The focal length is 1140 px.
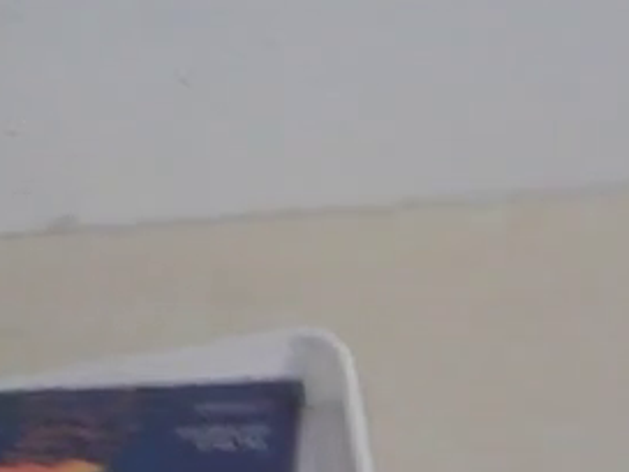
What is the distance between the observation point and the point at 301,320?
566 mm

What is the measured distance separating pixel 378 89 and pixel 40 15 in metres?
0.167

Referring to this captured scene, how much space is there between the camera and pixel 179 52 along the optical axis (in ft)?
1.888

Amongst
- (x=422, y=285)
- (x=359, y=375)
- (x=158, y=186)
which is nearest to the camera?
(x=359, y=375)

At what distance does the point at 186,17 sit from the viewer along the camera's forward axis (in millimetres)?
563

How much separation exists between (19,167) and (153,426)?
197 mm

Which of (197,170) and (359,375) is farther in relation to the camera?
(197,170)

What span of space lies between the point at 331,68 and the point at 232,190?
96 millimetres

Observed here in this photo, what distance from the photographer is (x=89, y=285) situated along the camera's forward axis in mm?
617

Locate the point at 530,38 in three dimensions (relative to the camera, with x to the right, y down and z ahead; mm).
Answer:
(106, -96, 556)

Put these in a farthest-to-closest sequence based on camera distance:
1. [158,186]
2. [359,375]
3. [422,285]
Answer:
1. [158,186]
2. [422,285]
3. [359,375]

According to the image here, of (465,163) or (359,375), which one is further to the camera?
(465,163)

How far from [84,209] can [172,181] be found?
0.054m

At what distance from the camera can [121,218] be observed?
64.5 centimetres

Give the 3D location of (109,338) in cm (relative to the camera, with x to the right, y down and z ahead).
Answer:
(-10.2, 5.2, 57.6)

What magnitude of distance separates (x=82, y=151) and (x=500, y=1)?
23.3cm

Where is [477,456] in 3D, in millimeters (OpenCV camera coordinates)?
(68, 93, 472)

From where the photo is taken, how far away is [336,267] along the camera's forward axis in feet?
1.960

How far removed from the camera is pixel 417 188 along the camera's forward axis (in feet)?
2.029

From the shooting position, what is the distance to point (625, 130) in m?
0.586

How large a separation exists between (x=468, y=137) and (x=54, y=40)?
21.3cm

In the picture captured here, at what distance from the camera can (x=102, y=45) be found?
57.7 centimetres

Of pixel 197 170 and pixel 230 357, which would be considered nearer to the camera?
pixel 230 357
